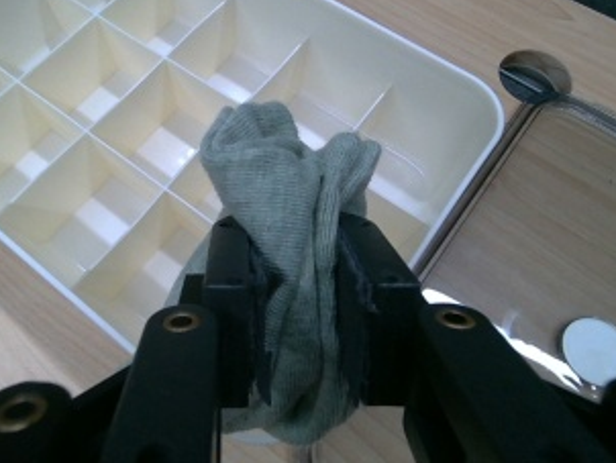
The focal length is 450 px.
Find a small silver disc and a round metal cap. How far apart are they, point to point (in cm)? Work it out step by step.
Small silver disc: pixel (596, 347), depth ≈ 23.5 cm
Round metal cap: pixel (535, 72), depth ≈ 31.1 cm
Offset in the image plane ≈ 17.3 cm
Depth offset = 31.1 - 23.5 = 7.6 cm
Total distance = √(offset in the image plane² + depth offset²) = √(17.3² + 7.6²) = 18.9 cm
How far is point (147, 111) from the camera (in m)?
0.275
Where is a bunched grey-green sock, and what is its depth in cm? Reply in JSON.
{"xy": [290, 192], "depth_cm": 8.6}
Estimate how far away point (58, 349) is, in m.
0.244
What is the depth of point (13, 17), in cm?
28.7
